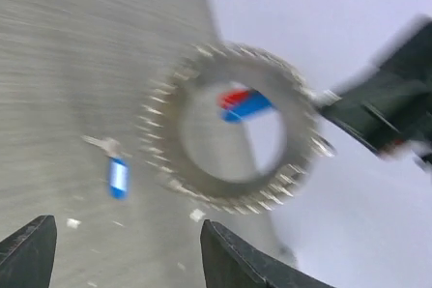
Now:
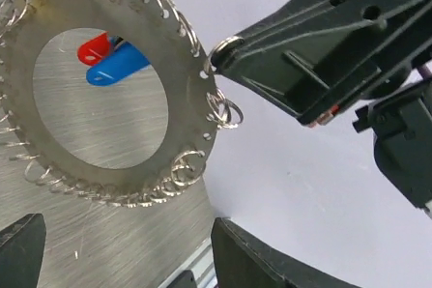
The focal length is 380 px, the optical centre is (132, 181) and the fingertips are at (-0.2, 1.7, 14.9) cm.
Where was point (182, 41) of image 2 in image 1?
[295, 91]
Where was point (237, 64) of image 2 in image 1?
[333, 111]
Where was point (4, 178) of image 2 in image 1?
[136, 202]
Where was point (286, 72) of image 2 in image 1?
[370, 122]
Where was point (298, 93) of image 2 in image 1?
[375, 135]
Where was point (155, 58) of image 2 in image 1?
[276, 101]
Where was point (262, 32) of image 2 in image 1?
[351, 92]
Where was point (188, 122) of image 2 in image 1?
[296, 148]
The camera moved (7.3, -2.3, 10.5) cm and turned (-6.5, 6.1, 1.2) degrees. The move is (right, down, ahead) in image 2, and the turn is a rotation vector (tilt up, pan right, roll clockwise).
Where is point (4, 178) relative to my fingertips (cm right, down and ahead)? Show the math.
In image 1: (136, 202)
Lens distortion: small
With the camera's turn undone = (136, 202) rotated by (6.5, -6.1, -1.2) degrees = (95, 159)
Parallax in x = 95 − 4 = 91 px
Pixels from centre = 95 − 132 = -37 px
Depth = (focal length × move right − pixels from centre × move ahead) / parallax = (380 × 7.3 − (-37) × 10.5) / 91 = (2774 − (-388.5)) / 91 = 3162.5 / 91 = 34.8 cm
Right of the camera = (x − centre x) × depth / focal length = (4 − 132) × 34.8 / 380 = -11.7 cm
Down from the camera = (y − centre y) × depth / focal length = (178 − 181) × 34.8 / 380 = -0.3 cm
Offset = (right, down, depth) − fingertips = (-11.7, -0.3, 34.8) − (-0.2, 1.7, 14.9) = (-11.5, -2.0, 19.9) cm
Between the fingers? no
